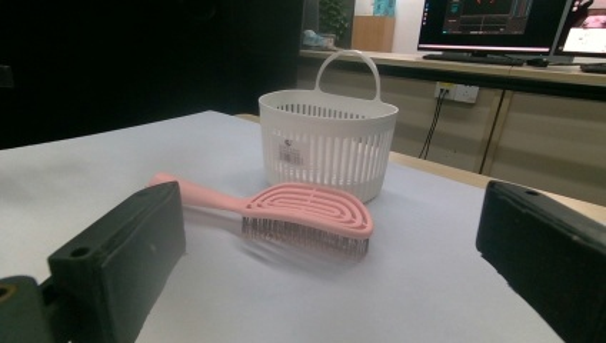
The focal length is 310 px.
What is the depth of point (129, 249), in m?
0.062
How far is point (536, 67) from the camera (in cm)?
126.7
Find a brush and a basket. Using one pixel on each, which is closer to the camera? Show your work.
Brush: pixel (303, 215), depth ~ 25.1 cm
Basket: pixel (326, 132), depth ~ 29.4 cm
Comparison: 25.1 < 29.4
Answer: brush
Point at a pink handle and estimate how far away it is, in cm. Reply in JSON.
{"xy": [200, 196], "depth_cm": 29.9}
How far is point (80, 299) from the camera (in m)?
0.054
